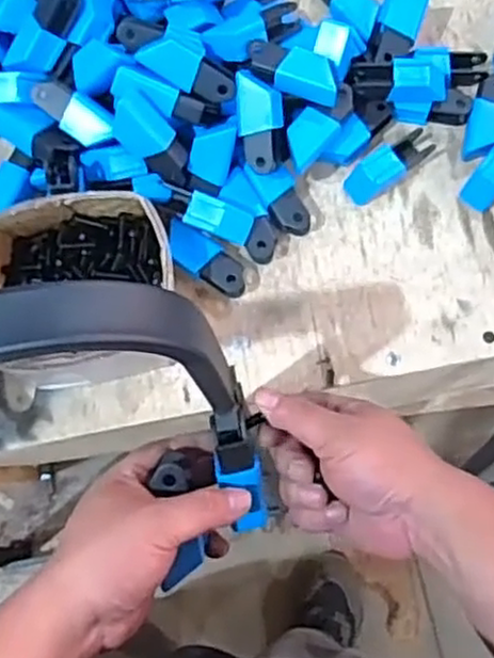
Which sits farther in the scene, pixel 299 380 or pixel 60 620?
pixel 299 380

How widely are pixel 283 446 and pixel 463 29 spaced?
0.466m

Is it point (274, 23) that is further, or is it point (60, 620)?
point (274, 23)

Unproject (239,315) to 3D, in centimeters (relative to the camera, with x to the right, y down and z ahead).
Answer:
(-0.6, -1.3, 64.7)

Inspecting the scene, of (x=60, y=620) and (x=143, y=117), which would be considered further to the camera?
(x=143, y=117)

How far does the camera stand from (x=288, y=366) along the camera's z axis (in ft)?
2.089

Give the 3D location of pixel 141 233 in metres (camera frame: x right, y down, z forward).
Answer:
(-0.090, -0.083, 0.635)

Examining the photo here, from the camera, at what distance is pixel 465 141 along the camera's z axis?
2.153ft

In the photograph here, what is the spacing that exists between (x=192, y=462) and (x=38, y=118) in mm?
323

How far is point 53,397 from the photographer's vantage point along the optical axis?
0.646 m

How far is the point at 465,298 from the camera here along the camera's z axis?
63.8cm

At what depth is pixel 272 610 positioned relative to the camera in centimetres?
133.7

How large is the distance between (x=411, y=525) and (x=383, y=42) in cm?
42.4

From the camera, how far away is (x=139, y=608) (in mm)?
461

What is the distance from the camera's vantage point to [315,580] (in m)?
1.345

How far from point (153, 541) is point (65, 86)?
385 mm

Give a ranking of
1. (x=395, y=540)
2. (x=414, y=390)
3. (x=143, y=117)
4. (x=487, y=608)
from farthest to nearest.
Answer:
(x=414, y=390) → (x=143, y=117) → (x=395, y=540) → (x=487, y=608)

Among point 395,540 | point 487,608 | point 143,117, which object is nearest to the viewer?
point 487,608

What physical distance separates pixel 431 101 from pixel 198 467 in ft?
1.255

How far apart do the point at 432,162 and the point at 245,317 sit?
0.741ft

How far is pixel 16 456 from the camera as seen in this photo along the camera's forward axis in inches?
48.92

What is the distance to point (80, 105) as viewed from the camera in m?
0.618

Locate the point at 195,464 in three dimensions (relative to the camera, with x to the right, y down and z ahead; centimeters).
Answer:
(-3.4, 9.1, 52.7)
